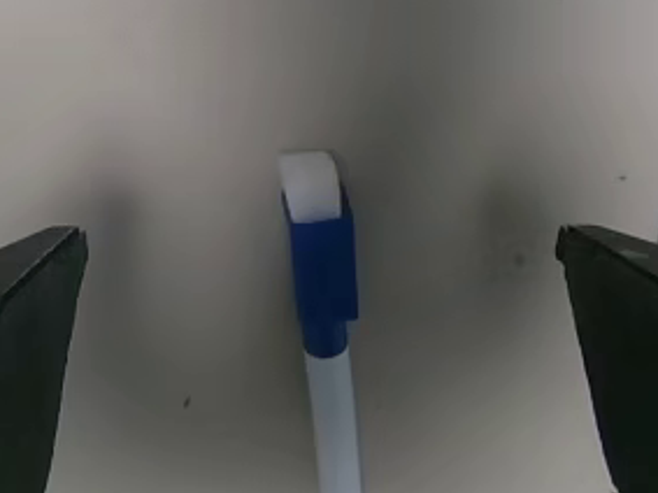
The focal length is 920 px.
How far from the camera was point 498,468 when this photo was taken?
0.21m

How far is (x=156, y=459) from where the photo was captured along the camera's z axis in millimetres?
191

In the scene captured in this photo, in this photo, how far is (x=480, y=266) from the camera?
17.5cm

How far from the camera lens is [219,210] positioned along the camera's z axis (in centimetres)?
15.9

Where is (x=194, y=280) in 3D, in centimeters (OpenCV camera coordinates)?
(-2.5, 0.6, 16.7)

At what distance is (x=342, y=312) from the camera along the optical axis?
0.17 meters

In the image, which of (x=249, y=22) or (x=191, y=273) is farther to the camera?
(x=191, y=273)

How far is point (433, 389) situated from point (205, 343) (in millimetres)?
48

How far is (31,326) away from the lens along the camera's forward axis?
0.10 meters

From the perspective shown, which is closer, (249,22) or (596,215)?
(249,22)

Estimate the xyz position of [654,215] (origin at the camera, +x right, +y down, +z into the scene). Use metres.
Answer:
(0.059, -0.006, 0.174)

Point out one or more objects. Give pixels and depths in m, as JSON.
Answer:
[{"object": "white marker pen", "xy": [326, 352], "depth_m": 0.175}]

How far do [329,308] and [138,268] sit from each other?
35 millimetres

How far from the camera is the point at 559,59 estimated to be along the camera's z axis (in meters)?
0.15

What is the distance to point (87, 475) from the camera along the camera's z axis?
0.19m

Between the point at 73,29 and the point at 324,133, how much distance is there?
1.76 inches
